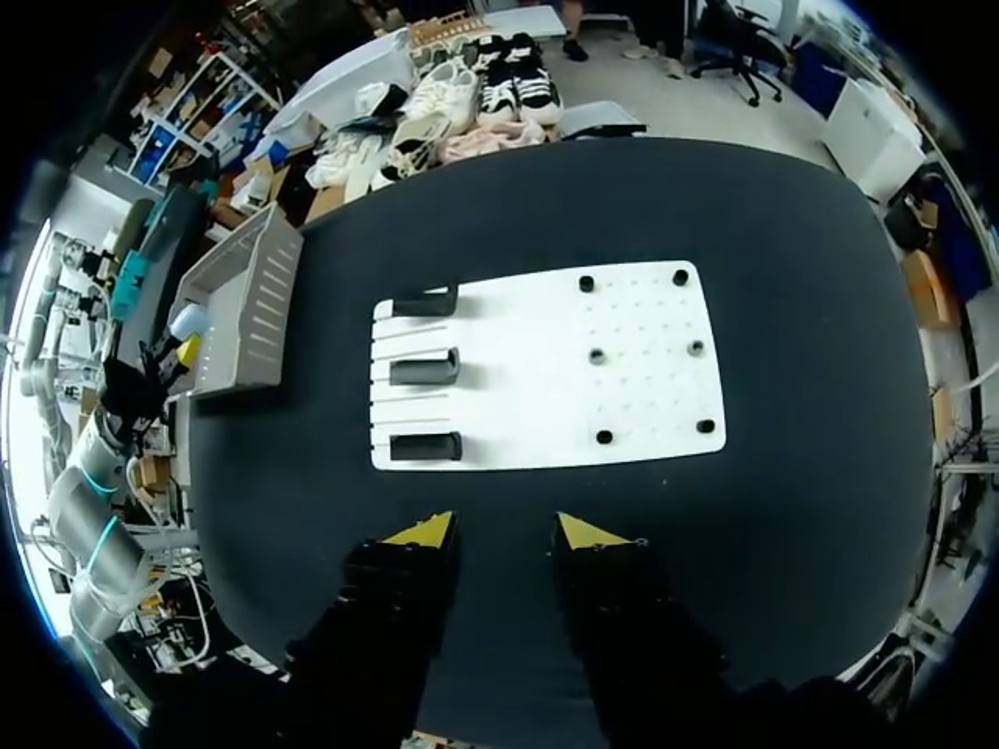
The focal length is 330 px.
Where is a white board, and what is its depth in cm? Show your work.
Location: (547, 389)
Edge pixels: (534, 273), (551, 466)
Apparent span = √((551 - 534)² + (466 - 273)²) = 194 px
Actual span ≈ 15.9 cm
Depth = focal length × actual span / apparent span = 330 × 15.9 / 194 = 27.0 cm
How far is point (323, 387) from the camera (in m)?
0.315
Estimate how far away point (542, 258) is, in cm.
27.5
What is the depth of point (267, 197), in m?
1.085
